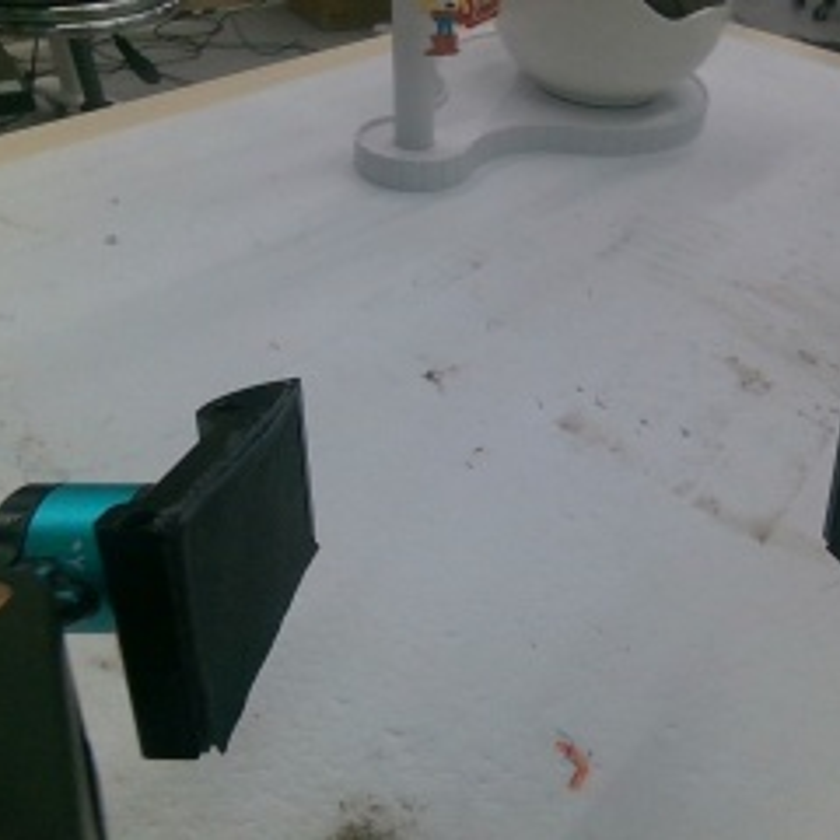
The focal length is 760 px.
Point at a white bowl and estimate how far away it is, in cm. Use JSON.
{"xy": [600, 50], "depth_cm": 39.1}
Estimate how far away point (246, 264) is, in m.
0.31
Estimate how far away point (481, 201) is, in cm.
36.5
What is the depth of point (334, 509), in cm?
21.9
